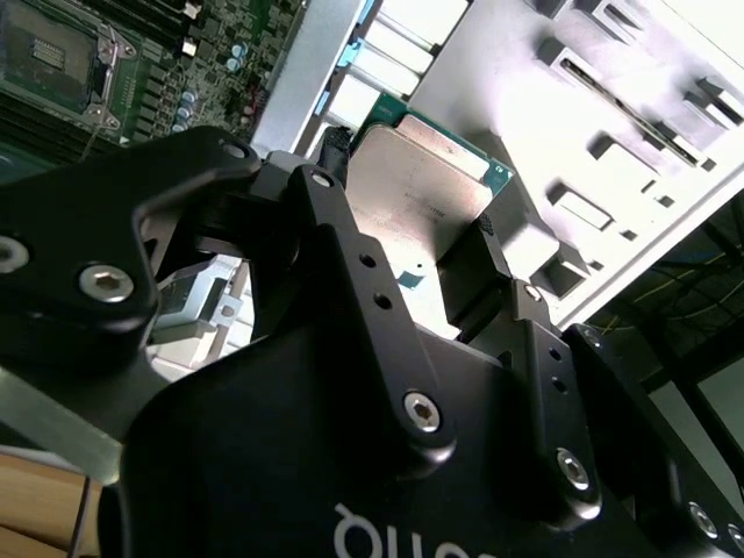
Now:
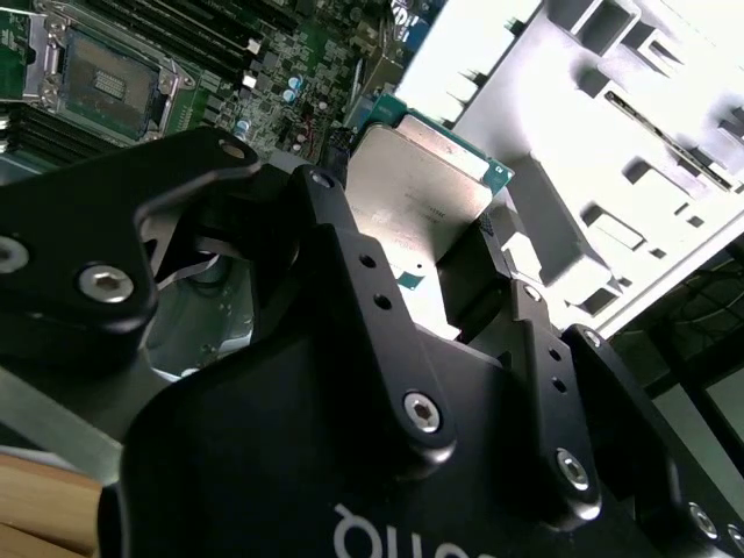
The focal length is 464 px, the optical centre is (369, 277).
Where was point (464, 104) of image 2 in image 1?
[419, 75]
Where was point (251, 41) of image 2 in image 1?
[188, 5]
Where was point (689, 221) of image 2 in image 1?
[659, 200]
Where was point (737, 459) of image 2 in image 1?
[727, 454]
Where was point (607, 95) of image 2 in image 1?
[563, 63]
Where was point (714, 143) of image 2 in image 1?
[679, 116]
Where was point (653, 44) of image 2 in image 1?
[609, 8]
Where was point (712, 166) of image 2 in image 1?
[676, 140]
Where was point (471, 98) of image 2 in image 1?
[426, 69]
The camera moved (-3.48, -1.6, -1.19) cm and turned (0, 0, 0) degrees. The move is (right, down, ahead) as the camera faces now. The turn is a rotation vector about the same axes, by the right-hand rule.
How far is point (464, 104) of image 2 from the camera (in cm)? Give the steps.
In image 1: (419, 75)
Lens distortion: small
Without the rotation = (419, 75) rotated by (0, 0, 0) degrees = (419, 75)
Parallax in x = 419 − 464 = -45 px
Pixels from centre = 419 − 369 = 50 px
Depth = (focal length × move right − pixels from centre × move ahead) ÷ parallax = (464 × (-3.48) − 50 × (-1.19)) ÷ (-45) = (-1614.72 − (-59.5)) ÷ (-45) = -1555.22 ÷ (-45) = 34.6 cm
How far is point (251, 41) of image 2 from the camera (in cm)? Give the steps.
In image 1: (188, 5)
Lens distortion: small
Without the rotation = (188, 5) rotated by (0, 0, 0) degrees = (188, 5)
Parallax in x = 188 − 251 = -63 px
Pixels from centre = 188 − 369 = -181 px
Depth = (focal length × move right − pixels from centre × move ahead) ÷ parallax = (464 × (-3.48) − (-181) × (-1.19)) ÷ (-63) = (-1614.72 − 215.39) ÷ (-63) = -1830.11 ÷ (-63) = 29.0 cm
